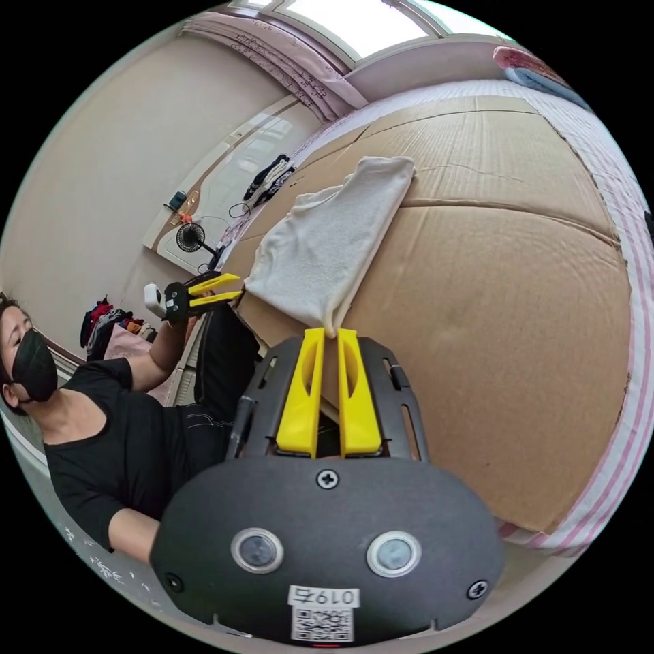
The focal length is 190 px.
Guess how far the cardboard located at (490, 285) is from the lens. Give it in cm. 13.8 cm
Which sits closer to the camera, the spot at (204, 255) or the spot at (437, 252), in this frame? the spot at (437, 252)
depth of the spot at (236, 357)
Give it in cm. 71.8 cm
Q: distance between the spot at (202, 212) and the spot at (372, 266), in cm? 177.4 cm
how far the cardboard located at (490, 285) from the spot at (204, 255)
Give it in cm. 186.1 cm
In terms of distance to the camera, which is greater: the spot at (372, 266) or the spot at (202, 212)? the spot at (202, 212)
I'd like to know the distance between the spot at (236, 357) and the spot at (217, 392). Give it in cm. 16.0 cm
